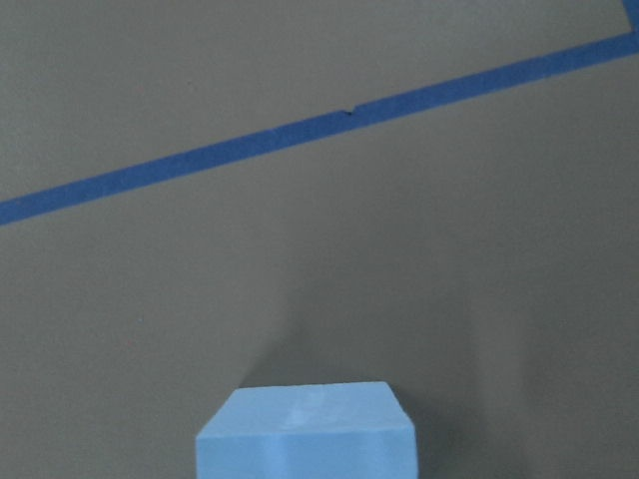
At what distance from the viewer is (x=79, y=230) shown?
197 millimetres

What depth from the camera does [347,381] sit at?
0.191 meters

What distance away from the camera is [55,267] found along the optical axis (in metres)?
0.196

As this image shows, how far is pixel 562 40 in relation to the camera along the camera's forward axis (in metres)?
0.200

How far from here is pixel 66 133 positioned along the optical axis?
0.659ft

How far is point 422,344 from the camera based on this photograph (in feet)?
0.628

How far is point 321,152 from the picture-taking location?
0.652ft

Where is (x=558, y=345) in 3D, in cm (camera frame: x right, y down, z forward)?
(9.8, 4.3, 19.0)

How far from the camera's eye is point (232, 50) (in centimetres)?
20.3

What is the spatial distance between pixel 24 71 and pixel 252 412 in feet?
0.582

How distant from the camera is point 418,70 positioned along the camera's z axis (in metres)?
0.201

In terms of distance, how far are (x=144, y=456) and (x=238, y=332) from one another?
6.3 cm

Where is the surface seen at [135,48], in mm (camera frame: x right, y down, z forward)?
(-81, -85, 204)

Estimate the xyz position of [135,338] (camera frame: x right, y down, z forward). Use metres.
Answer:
(-0.077, 0.041, 0.193)

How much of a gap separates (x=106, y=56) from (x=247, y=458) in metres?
0.177

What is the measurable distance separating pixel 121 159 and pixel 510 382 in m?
0.189

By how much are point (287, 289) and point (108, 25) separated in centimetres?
14.1

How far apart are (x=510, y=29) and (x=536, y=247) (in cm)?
9.6
